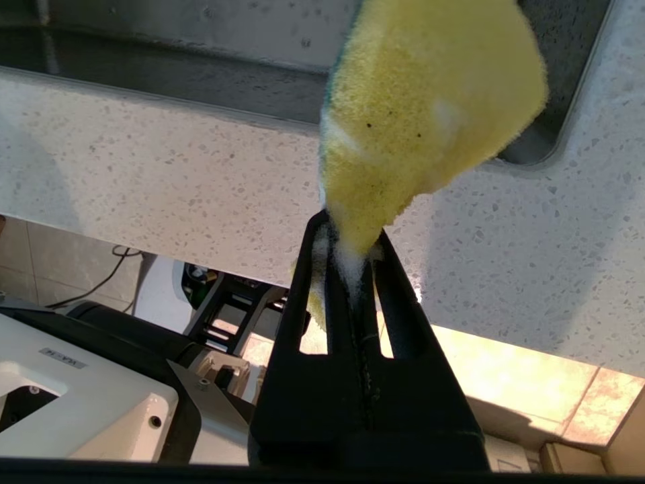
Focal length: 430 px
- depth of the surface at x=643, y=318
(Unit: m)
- 0.240m.
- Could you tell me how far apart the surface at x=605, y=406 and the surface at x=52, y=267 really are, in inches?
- 70.6in.
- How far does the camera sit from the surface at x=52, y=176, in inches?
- 11.1in.
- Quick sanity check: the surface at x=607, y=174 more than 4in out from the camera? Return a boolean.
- True
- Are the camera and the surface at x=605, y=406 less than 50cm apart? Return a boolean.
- False
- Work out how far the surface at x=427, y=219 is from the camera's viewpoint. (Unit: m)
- 0.243m.
